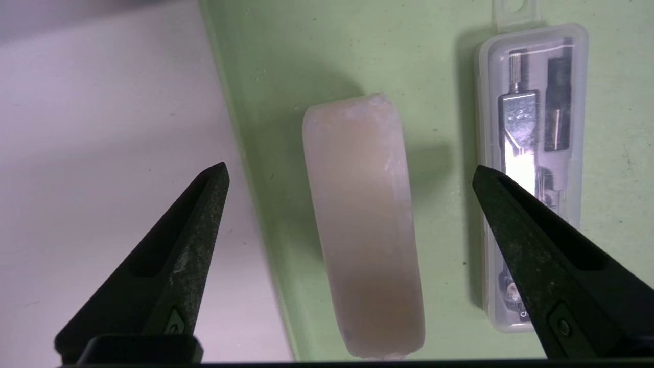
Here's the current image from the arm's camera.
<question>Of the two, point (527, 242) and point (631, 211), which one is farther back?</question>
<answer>That's point (631, 211).</answer>
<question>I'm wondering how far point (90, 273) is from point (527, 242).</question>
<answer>I get 8.0 inches.</answer>
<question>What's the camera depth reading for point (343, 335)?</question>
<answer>Roughly 4.0 inches from the viewpoint.</answer>
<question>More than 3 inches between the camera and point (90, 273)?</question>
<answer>yes</answer>
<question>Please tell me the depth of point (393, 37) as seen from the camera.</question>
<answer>Point (393, 37) sits about 5.2 inches away.</answer>
